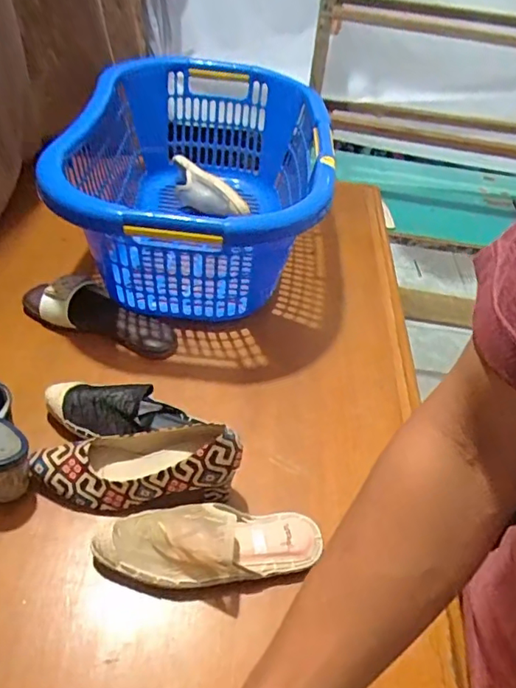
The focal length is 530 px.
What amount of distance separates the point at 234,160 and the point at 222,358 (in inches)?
20.56

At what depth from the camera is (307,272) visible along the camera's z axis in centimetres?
95.5

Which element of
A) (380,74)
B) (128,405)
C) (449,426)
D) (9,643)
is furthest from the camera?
(380,74)

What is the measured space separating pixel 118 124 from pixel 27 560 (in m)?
0.683

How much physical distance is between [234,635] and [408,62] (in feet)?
4.085

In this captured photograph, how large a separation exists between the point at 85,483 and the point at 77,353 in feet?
0.815

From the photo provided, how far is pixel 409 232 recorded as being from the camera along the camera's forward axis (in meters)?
1.298

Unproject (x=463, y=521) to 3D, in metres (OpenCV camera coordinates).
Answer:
(0.118, 0.102, 0.306)

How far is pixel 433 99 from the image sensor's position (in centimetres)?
132.2

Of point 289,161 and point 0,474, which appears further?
point 289,161

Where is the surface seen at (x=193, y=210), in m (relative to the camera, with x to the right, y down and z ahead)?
(-0.127, -0.263, 1.045)

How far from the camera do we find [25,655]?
1.655ft

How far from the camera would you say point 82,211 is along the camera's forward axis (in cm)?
64.8

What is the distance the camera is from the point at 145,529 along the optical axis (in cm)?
55.2

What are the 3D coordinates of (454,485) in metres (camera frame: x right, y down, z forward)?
(0.114, 0.082, 0.308)

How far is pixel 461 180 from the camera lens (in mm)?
1457

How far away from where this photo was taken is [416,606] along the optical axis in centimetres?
30.3

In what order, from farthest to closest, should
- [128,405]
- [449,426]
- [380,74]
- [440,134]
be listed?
1. [440,134]
2. [380,74]
3. [128,405]
4. [449,426]

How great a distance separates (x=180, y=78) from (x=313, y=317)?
21.18 inches

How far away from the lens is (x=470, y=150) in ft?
4.599

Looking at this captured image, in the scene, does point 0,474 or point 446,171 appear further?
point 446,171

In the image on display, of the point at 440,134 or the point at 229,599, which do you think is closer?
the point at 229,599

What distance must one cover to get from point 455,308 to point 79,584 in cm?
150.9
